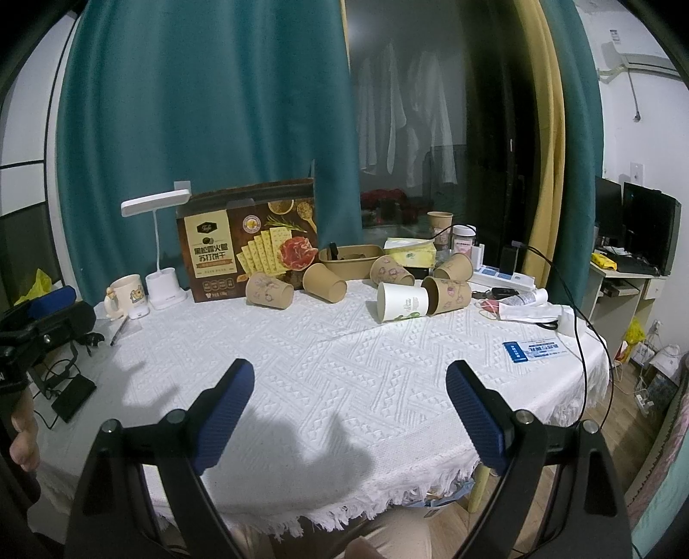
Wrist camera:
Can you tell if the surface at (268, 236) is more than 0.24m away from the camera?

Yes

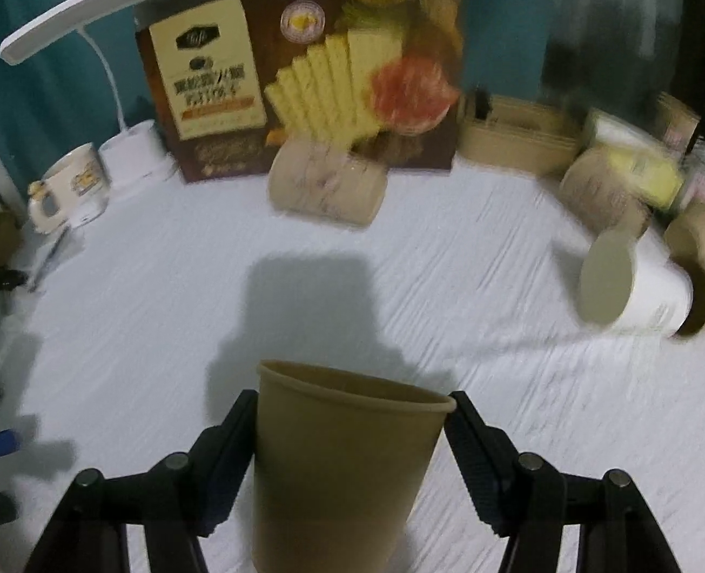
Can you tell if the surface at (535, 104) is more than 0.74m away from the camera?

No

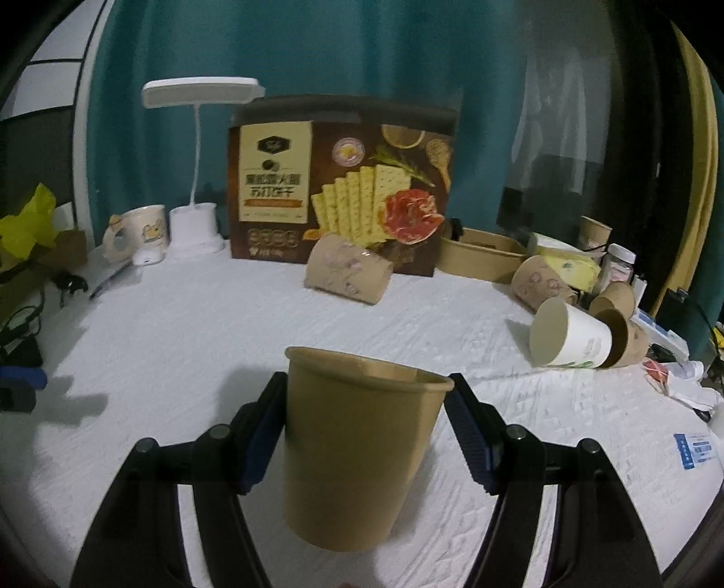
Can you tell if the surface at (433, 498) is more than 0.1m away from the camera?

Yes

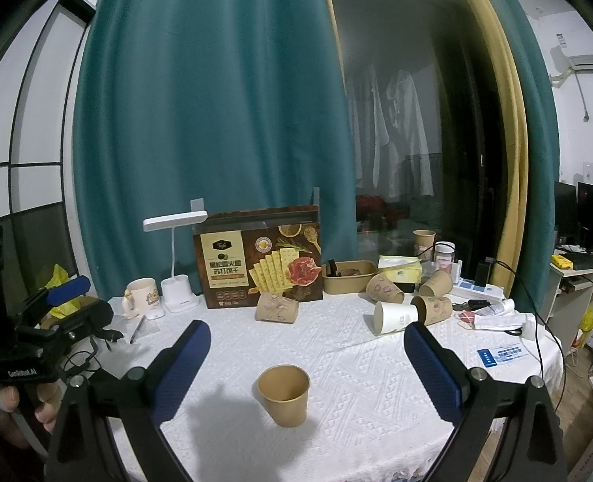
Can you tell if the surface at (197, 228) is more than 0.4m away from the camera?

Yes

